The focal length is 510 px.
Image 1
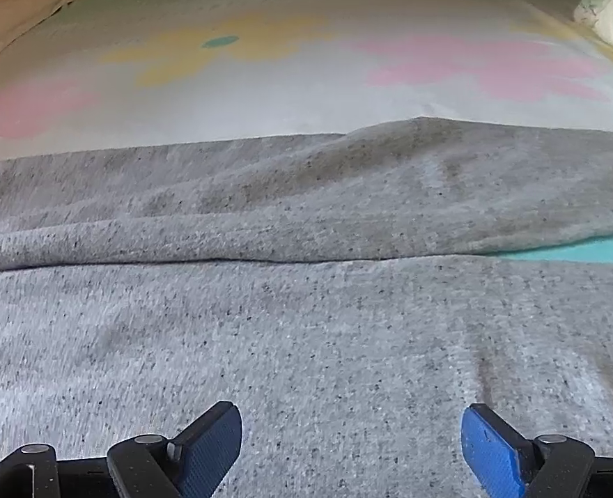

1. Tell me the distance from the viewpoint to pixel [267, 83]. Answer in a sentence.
Along the camera's viewing axis, pixel [267, 83] is 54.1 cm out.
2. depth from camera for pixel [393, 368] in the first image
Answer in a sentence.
The range from the camera to pixel [393, 368] in the first image is 23.2 cm.
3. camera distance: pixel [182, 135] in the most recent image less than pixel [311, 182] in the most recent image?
Nope.
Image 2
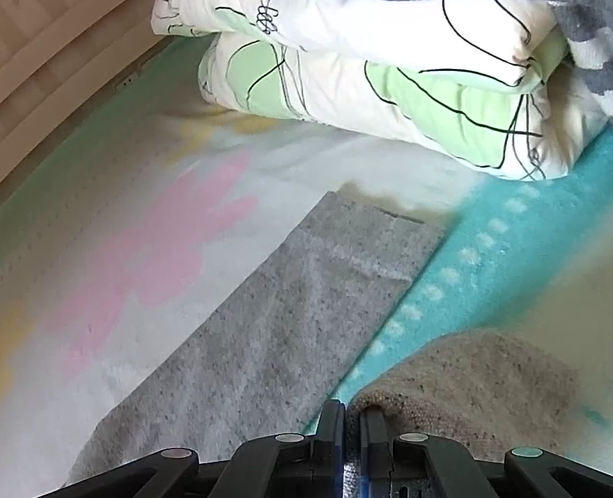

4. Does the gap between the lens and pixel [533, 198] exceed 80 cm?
Nope.
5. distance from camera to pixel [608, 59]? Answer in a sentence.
Pixel [608, 59] appears at a camera distance of 25.1 cm.
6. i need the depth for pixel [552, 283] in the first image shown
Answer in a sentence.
Pixel [552, 283] in the first image shown lies at roughly 26.6 cm from the camera.
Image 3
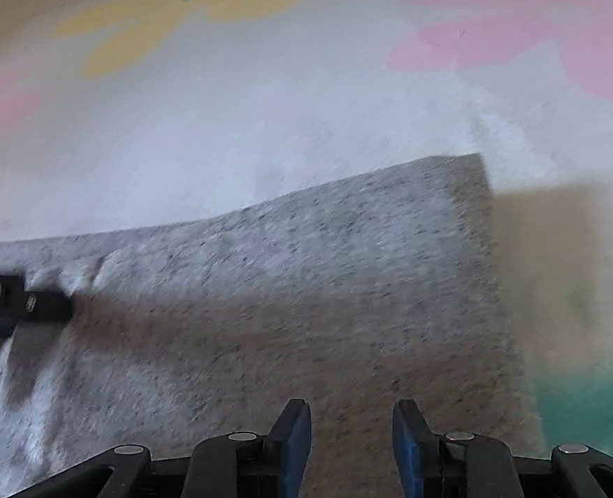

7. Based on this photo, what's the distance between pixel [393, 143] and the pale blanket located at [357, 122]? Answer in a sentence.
The straight-line distance between pixel [393, 143] and the pale blanket located at [357, 122] is 2.8 cm.
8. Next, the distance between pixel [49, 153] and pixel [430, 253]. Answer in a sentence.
Measured in 3D, the distance from pixel [49, 153] to pixel [430, 253] is 30.3 cm.
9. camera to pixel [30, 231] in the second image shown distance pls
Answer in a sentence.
The distance from the camera to pixel [30, 231] in the second image shown comes out to 82.9 cm.
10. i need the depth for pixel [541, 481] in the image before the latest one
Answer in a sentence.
Measured from the camera, pixel [541, 481] in the image before the latest one is 7.1 cm away.
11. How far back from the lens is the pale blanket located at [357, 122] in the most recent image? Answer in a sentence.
The depth of the pale blanket located at [357, 122] in the most recent image is 29.8 cm.
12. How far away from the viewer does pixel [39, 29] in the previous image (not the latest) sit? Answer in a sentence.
The distance from the camera to pixel [39, 29] in the previous image (not the latest) comes out to 100.6 cm.
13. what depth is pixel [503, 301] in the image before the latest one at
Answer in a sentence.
The distance between the lens and pixel [503, 301] in the image before the latest one is 28.9 cm.
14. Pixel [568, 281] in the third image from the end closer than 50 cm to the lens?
Yep.
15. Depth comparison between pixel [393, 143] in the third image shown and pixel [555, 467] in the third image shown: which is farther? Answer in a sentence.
Between pixel [393, 143] in the third image shown and pixel [555, 467] in the third image shown, the object deeper in the scene is pixel [393, 143] in the third image shown.
